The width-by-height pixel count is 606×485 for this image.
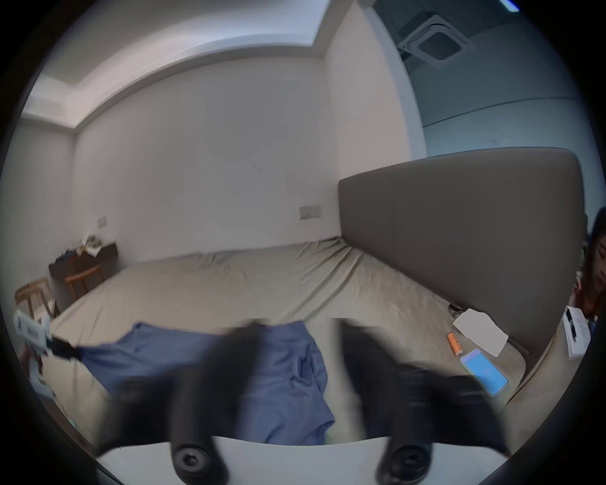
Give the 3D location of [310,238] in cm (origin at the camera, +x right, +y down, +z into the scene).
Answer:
(6.1, -3.9, 152.6)

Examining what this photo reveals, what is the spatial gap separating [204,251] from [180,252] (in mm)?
242

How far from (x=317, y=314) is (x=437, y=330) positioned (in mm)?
386

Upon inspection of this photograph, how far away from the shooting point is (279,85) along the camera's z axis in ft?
3.89

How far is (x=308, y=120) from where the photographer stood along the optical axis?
1.30m

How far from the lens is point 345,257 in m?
1.06

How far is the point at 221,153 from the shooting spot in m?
1.24

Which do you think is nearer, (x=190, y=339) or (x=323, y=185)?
(x=190, y=339)

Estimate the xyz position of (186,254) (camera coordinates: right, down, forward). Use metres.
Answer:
(-1.022, 0.107, 1.358)

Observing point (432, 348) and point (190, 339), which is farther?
point (190, 339)

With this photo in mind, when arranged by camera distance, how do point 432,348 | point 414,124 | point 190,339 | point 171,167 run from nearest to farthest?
point 432,348 < point 190,339 < point 414,124 < point 171,167

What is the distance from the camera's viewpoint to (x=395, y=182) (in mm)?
694

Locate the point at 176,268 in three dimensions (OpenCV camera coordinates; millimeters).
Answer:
(-903, 181, 1061)

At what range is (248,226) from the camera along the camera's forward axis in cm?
141.2

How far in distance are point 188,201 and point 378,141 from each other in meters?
1.46

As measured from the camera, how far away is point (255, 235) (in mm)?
1439

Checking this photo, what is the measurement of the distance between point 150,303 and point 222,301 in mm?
388

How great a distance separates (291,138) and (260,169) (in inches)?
14.63

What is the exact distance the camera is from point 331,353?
0.39 metres

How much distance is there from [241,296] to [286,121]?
137.4 centimetres

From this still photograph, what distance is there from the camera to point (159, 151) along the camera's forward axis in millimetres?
1108

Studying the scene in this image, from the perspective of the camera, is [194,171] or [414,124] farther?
[194,171]

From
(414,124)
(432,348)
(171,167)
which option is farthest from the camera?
(171,167)
